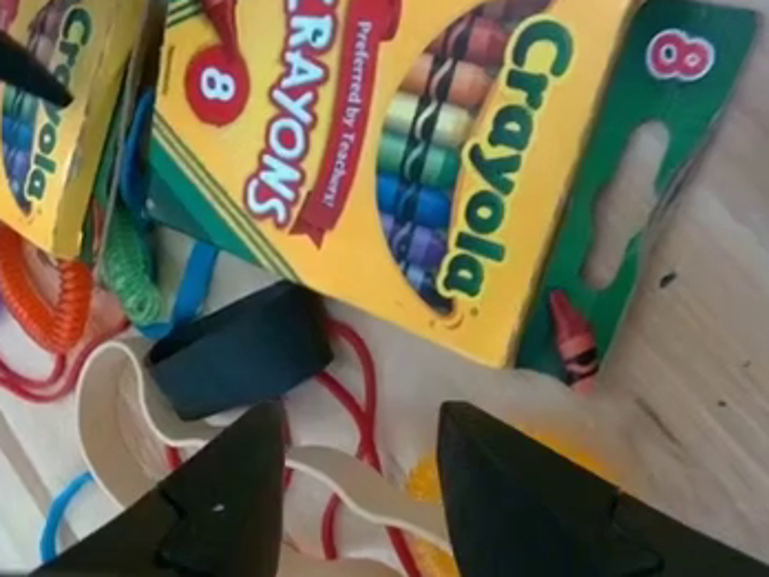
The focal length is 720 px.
Input: If the orange coil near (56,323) were moved to the opposite side of the gripper, would it then be to the right of the gripper from the camera's view?
Output: yes
Input: The orange coil never gets reached by a sideways scan starting at the image centre if the scan goes which way, left or right?
Output: right
